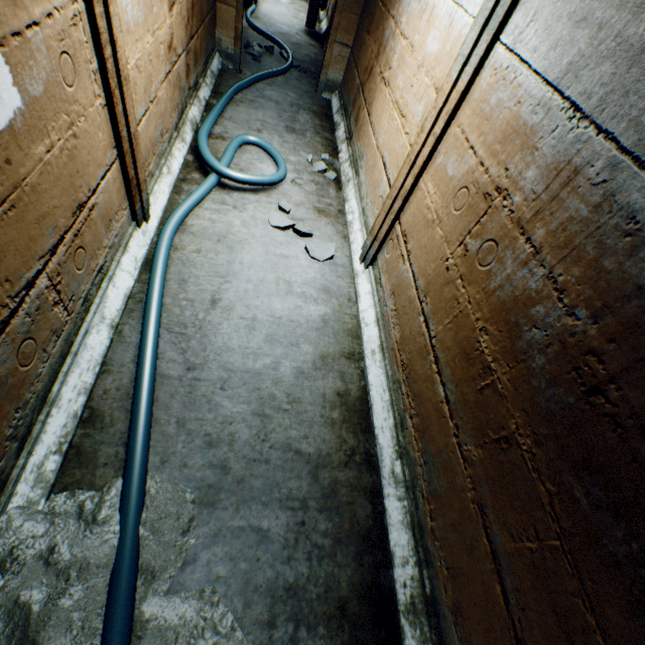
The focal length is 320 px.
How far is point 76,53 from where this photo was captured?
4.20ft

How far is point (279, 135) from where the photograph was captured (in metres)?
3.69

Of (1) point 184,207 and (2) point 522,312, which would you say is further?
(1) point 184,207

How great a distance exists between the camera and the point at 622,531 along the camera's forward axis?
0.77 m

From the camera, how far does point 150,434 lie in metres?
1.55

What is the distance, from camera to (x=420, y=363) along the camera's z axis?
1693 millimetres

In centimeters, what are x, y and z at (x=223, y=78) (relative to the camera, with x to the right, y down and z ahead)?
(-127, -313, 414)

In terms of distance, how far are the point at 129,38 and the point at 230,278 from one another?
4.54 feet

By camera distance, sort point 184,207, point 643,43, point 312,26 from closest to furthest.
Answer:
point 643,43
point 184,207
point 312,26

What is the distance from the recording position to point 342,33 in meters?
4.13

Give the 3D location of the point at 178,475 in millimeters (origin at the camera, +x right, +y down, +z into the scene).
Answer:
(-681, 724, 1529)

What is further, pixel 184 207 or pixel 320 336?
pixel 184 207

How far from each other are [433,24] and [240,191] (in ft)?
5.98

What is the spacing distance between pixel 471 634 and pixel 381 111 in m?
3.37

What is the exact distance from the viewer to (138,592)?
1.25m

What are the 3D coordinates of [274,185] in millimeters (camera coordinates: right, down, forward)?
(-459, -1309, 3092)

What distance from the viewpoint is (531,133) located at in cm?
119

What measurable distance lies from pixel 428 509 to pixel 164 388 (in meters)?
1.45

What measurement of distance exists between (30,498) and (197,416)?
2.23 feet

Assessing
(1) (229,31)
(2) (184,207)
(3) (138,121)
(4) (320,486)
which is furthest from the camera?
(1) (229,31)

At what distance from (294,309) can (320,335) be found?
10.4 inches

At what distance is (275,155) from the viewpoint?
325 centimetres

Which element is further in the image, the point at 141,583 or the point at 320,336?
the point at 320,336
